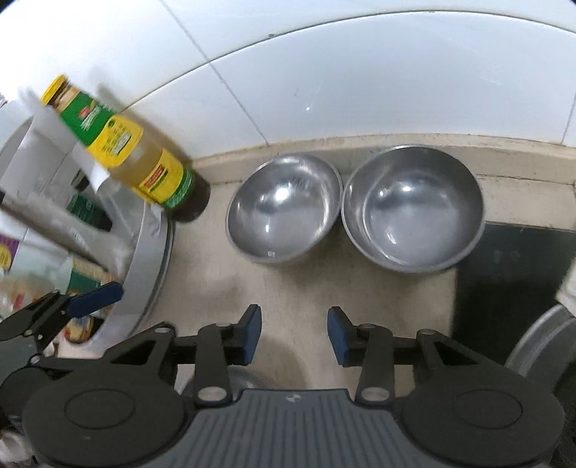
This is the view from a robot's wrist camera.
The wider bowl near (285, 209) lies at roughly 27.6 cm from the camera.
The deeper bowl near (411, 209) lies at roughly 21.8 cm from the camera.
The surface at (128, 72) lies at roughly 23.3 cm from the camera.
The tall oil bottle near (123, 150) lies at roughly 25.7 cm from the camera.
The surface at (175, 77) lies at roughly 23.7 cm from the camera.
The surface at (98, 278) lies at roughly 29.0 cm from the camera.
